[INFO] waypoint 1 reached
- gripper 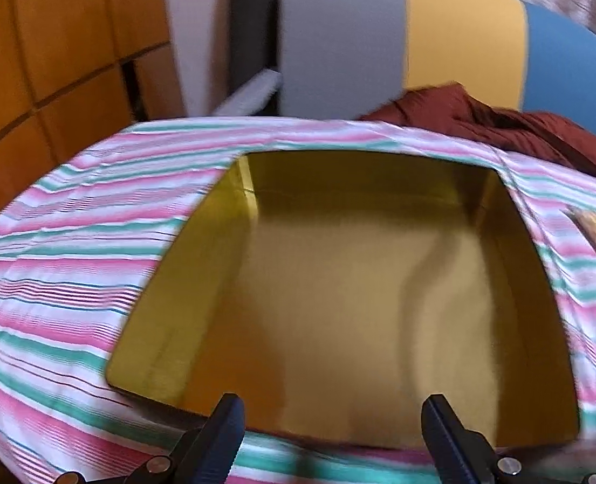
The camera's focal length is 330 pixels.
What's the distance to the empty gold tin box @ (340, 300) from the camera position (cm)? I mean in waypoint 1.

About 24.9 centimetres

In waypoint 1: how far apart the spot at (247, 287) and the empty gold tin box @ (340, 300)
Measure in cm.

About 7.7 centimetres

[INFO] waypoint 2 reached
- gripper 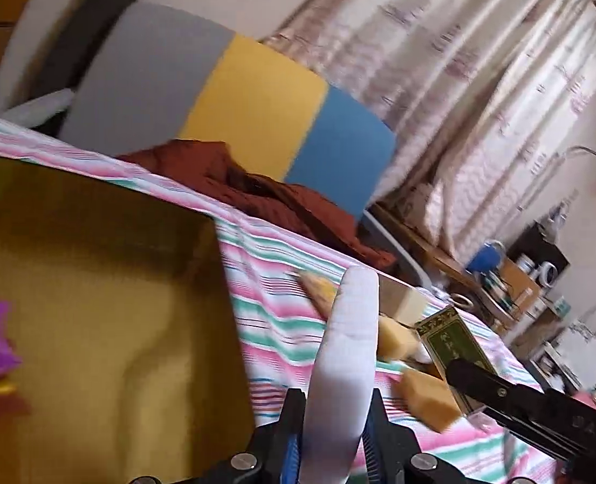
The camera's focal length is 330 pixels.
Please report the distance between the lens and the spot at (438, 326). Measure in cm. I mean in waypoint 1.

About 22.2 centimetres

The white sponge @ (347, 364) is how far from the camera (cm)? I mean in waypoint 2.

About 8.4 centimetres

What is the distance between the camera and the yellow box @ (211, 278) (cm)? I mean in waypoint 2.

About 27.1 centimetres

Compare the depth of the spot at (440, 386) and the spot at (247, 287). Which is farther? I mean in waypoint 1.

The spot at (247, 287)

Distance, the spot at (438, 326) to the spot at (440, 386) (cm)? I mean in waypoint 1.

About 4.9 centimetres

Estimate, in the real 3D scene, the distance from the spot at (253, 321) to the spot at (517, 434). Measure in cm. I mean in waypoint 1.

About 20.7 centimetres

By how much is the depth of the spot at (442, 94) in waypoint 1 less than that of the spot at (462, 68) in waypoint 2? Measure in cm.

62.9 centimetres

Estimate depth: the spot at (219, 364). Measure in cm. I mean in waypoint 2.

About 20.3 centimetres

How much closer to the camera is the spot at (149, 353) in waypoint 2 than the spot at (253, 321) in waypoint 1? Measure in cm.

3.3 centimetres

